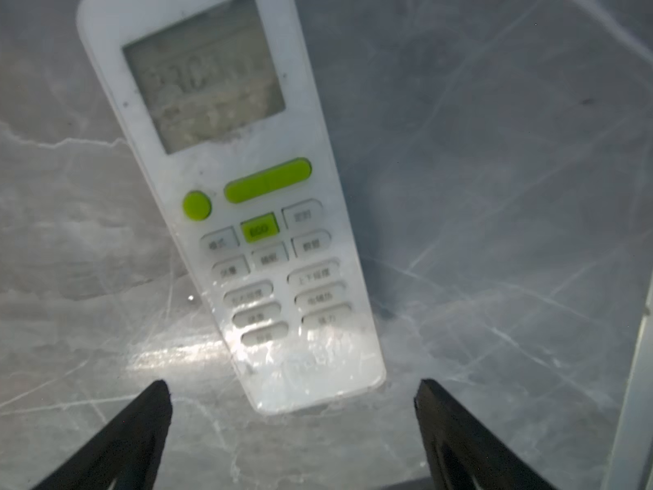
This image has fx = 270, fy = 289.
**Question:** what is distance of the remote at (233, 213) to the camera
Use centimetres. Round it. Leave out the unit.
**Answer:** 8

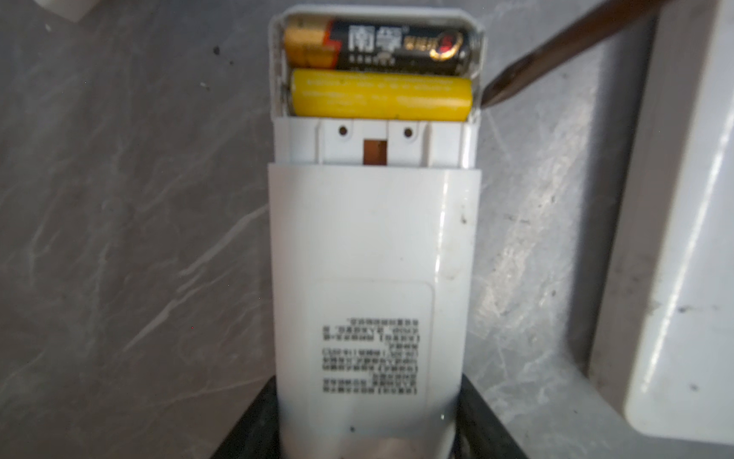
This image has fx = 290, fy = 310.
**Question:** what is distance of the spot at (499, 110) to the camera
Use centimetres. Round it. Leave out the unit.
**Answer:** 8

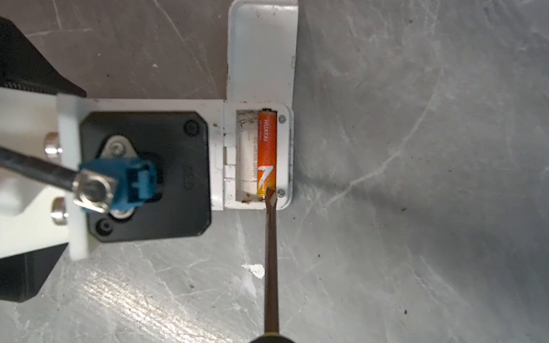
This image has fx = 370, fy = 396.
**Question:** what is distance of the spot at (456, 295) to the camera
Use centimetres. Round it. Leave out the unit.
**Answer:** 20

